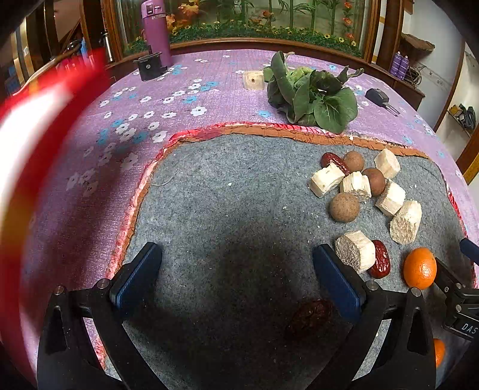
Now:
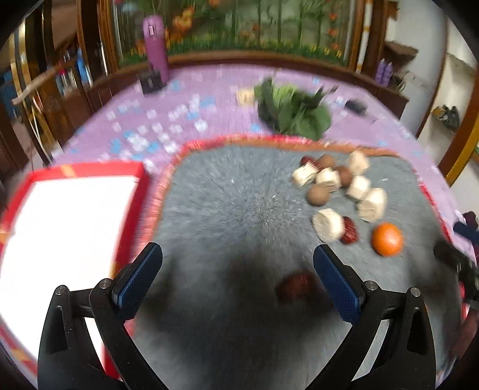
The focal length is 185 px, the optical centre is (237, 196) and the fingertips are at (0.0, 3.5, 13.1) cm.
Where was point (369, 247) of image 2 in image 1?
[398, 278]
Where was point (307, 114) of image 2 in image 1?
[328, 99]
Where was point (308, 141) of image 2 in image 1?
[329, 132]
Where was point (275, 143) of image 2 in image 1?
[289, 133]
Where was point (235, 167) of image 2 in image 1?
[235, 165]
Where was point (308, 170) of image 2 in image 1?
[332, 174]
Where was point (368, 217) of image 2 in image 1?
[401, 238]
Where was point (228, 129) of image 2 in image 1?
[230, 114]
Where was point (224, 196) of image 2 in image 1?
[218, 206]
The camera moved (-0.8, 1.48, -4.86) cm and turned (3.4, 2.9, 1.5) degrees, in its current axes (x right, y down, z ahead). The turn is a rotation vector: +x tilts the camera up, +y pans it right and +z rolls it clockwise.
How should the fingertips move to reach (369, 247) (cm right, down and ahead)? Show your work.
In image 1: (398, 278)
Lens distortion: too large to triangulate
Depth ≈ 14.2 cm
Right of the camera ≈ 13.0 cm
Down from the camera ≈ 5.0 cm
From the fingertips = (right, down, depth) - fingertips = (13.0, 5.0, 14.2) - (0.0, 3.5, 13.1) = (13.0, 1.5, 1.1) cm
Between the fingers? no
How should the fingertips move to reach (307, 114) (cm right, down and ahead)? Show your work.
In image 1: (328, 99)
Lens distortion: too large to triangulate
Depth ≈ 23.9 cm
Right of the camera ≈ 10.4 cm
Down from the camera ≈ -12.0 cm
From the fingertips = (right, down, depth) - fingertips = (10.4, -12.0, 23.9) - (0.0, 3.5, 13.1) = (10.4, -15.5, 10.8) cm
Between the fingers? no
